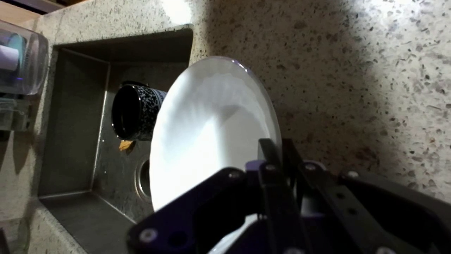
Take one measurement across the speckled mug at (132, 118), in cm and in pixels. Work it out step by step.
True size: about 8.7 cm
Edge pixels: (125, 140), (144, 84)
Size in the image = sqrt((144 - 125)^2 + (140 - 84)^2) = 59 px
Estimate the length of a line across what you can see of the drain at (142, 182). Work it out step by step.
True size: about 8.4 cm
Edge pixels: (141, 164), (143, 200)
Size in the image = sqrt((143 - 141)^2 + (200 - 164)^2) = 36 px
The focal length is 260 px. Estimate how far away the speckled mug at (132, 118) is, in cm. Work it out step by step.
Distance = focal length * true size / size in the image = 260 * 8.7 / 59 = 38.3 cm
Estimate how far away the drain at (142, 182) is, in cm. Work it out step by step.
Distance = focal length * true size / size in the image = 260 * 8.4 / 36 = 60.7 cm
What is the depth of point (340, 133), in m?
0.198
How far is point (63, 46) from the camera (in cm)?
60.9
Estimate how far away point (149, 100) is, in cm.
37.8
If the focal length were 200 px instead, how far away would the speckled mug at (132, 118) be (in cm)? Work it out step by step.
Distance = focal length * true size / size in the image = 200 * 8.7 / 59 = 29.5 cm
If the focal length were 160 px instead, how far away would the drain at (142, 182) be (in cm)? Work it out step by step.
Distance = focal length * true size / size in the image = 160 * 8.4 / 36 = 37.3 cm
